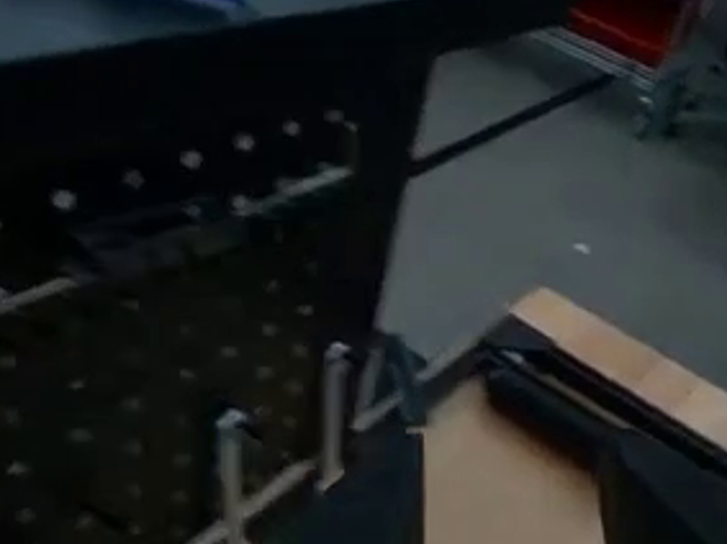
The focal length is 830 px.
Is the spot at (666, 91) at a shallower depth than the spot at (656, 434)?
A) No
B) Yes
A
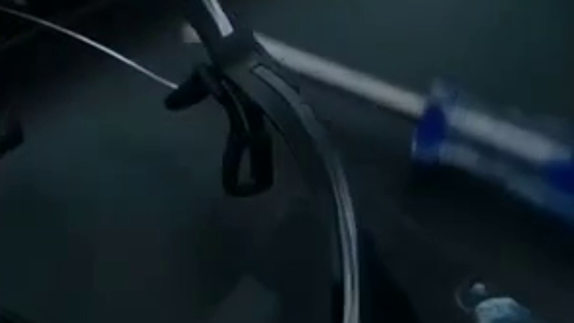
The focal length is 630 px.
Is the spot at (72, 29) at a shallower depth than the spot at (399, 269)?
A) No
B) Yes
A
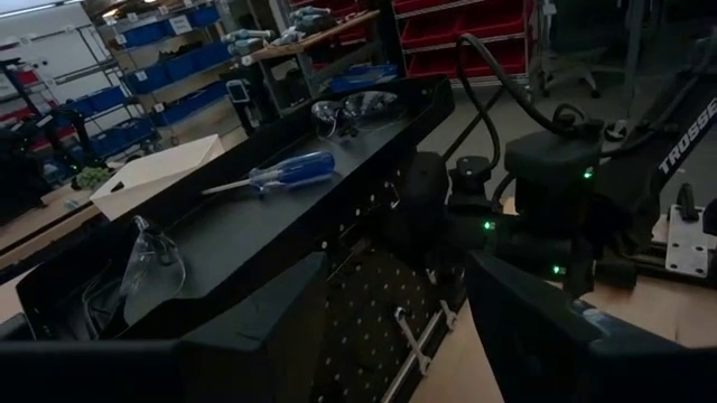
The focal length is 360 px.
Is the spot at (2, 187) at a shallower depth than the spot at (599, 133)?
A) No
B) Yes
A
